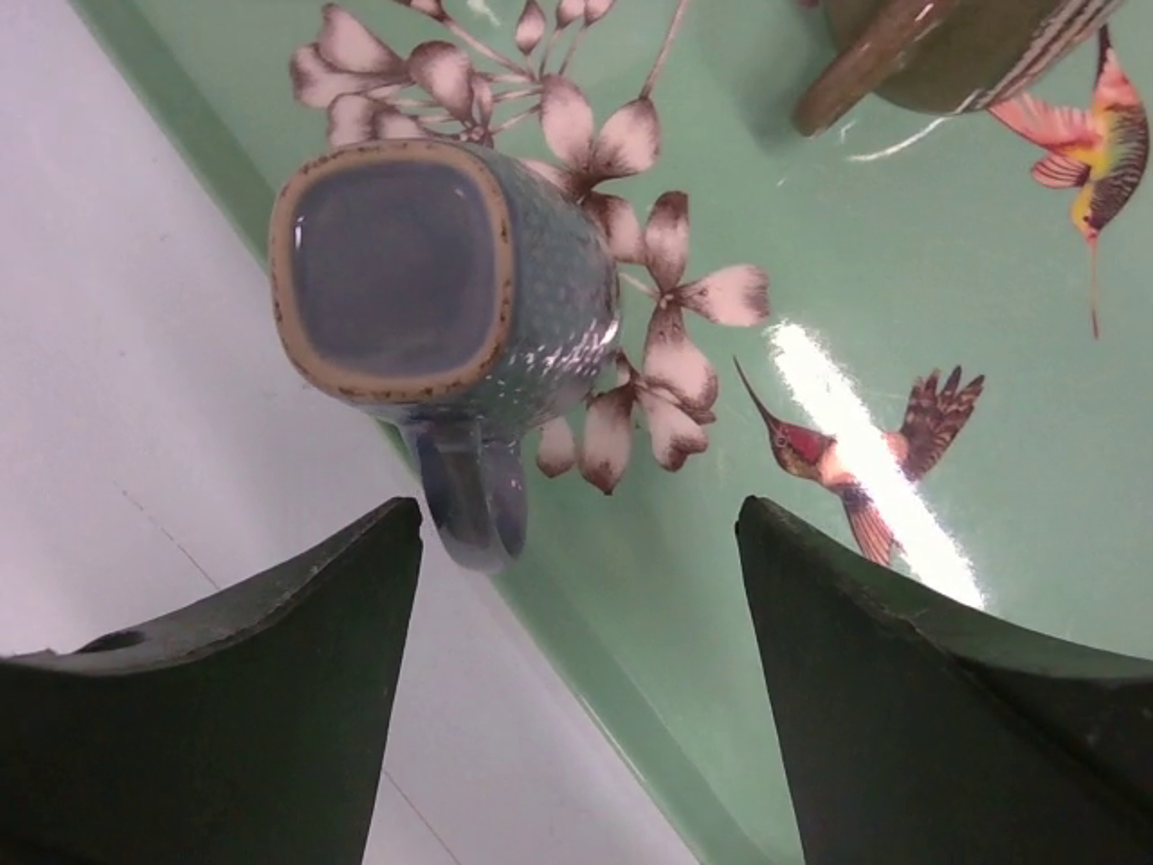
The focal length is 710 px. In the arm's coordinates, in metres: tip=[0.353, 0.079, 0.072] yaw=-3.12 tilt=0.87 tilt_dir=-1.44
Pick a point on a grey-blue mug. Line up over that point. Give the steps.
Grey-blue mug: pixel (442, 271)
Where the gripper would land: (605, 490)
Offset right in the picture ≈ -0.016 m
Offset up in the picture ≈ 0.044 m
Picture right, in the arm's axes = (cos(yaw), sin(yaw)) = (cos(-3.12), sin(-3.12)) = (-1.000, -0.022)
Picture up, in the arm's axes = (-sin(yaw), cos(yaw)) = (0.022, -1.000)
Move = offset right × picture right + offset up × picture up = -0.016 × (-1.000, -0.022) + 0.044 × (0.022, -1.000) = (0.017, -0.044) m
Target = tip + move = (0.353, 0.079) + (0.017, -0.044) = (0.370, 0.035) m
Length of the move = √(0.017² + (-0.044)²) = 0.047 m
Lined up before moving (within 0.02 m)? 0.047 ≥ 0.02, so no
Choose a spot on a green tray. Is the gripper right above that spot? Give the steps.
Green tray: pixel (865, 325)
Where the gripper would land: (605, 490)
Offset right in the picture ≈ 0.071 m
Offset up in the picture ≈ 0.045 m
Picture right, in the arm's axes = (cos(yaw), sin(yaw)) = (cos(-3.12), sin(-3.12)) = (-1.000, -0.022)
Picture up, in the arm's axes = (-sin(yaw), cos(yaw)) = (0.022, -1.000)
Move = offset right × picture right + offset up × picture up = 0.071 × (-1.000, -0.022) + 0.045 × (0.022, -1.000) = (-0.070, -0.047) m
Target = tip + move = (0.353, 0.079) + (-0.070, -0.047) = (0.283, 0.032) m
Length of the move = √((-0.070)² + (-0.047)²) = 0.084 m
Lined up (within 0.02 m)? 0.084 ≥ 0.02, so no
